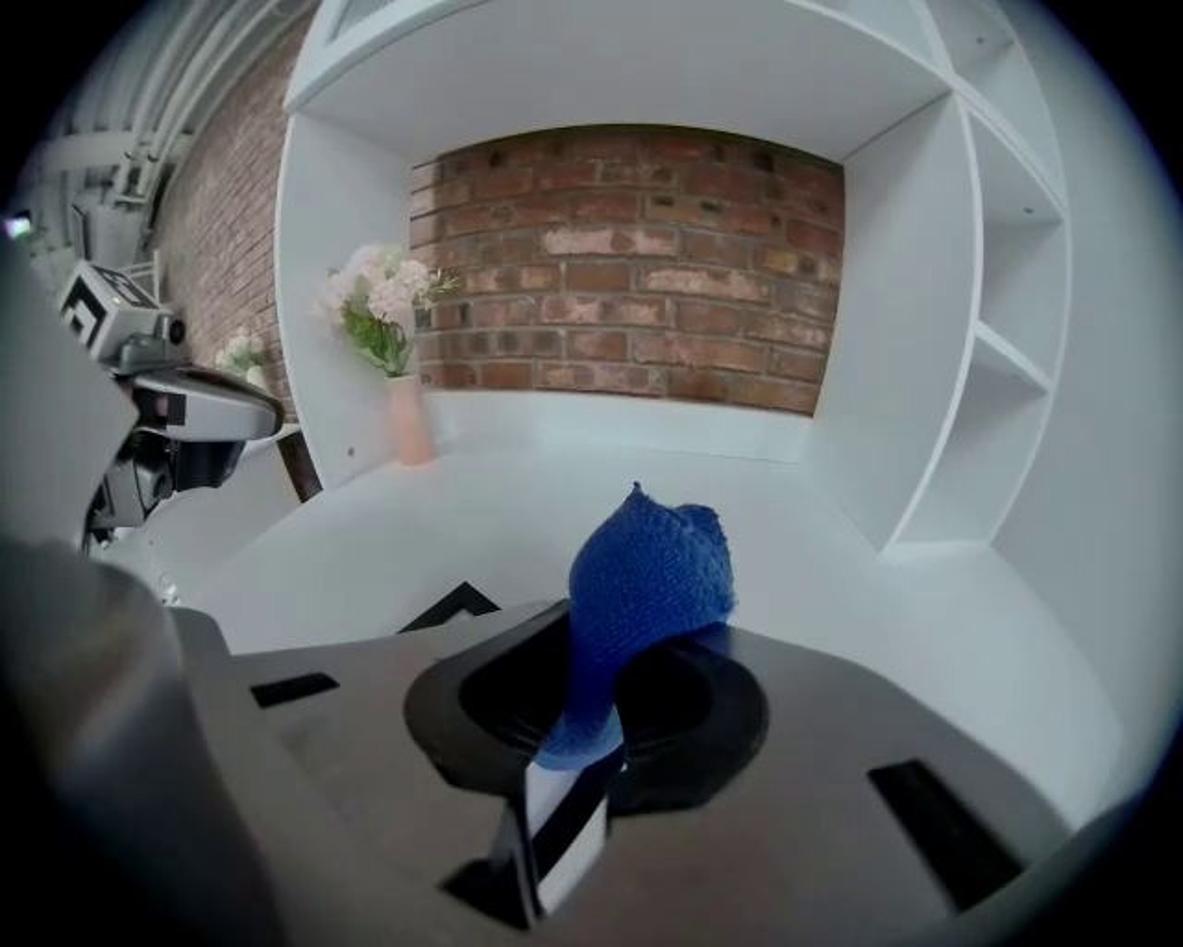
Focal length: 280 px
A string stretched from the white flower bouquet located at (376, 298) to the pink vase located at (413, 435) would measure 20.6 centimetres.
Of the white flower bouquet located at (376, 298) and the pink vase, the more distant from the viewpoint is the pink vase.
